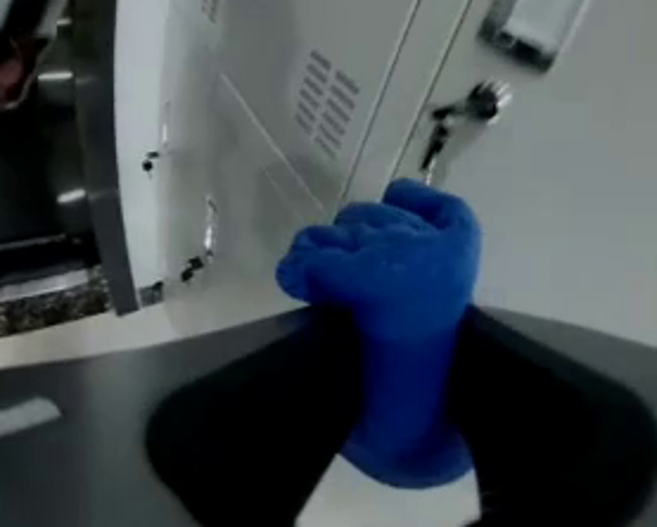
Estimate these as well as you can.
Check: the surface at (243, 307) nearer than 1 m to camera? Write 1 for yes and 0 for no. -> 1
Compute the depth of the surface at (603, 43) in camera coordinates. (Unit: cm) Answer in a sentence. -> The surface at (603, 43) is at a depth of 9.2 cm.
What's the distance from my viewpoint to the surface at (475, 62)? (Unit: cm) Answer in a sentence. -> From the lens, the surface at (475, 62) is about 14.0 cm away.
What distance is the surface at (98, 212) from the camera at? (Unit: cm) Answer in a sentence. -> The distance from the camera to the surface at (98, 212) is 86.2 cm.
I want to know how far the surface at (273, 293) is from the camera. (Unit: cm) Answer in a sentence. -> The z-distance from the camera to the surface at (273, 293) is 41.3 cm.
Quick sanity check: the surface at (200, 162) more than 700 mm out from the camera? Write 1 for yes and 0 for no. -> 0
